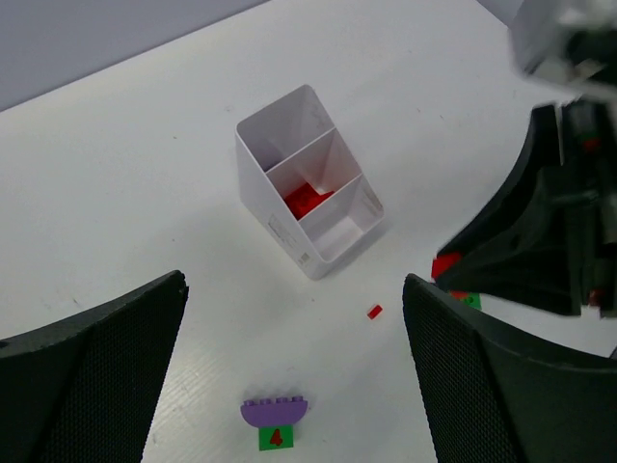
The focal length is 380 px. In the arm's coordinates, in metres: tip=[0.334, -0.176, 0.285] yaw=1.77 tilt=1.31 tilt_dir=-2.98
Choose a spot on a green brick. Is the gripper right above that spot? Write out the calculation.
Green brick: pixel (273, 438)
Where the gripper would land: (265, 357)
Error right in the picture ≈ 0.010 m
Error up in the picture ≈ -0.073 m
Picture right, in the arm's axes = (cos(yaw), sin(yaw)) = (cos(1.77), sin(1.77)) = (-0.198, 0.980)
Picture up, in the arm's axes = (-sin(yaw), cos(yaw)) = (-0.980, -0.198)
Move = error right × picture right + error up × picture up = 0.010 × (-0.198, 0.980) + (-0.073) × (-0.980, -0.198) = (0.070, 0.024) m
New position = tip + move = (0.334, -0.176) + (0.070, 0.024) = (0.404, -0.152) m
Distance to move = √(0.070² + 0.024²) = 0.074 m
Lined up (within 0.02 m)? 0.074 ≥ 0.02, so no
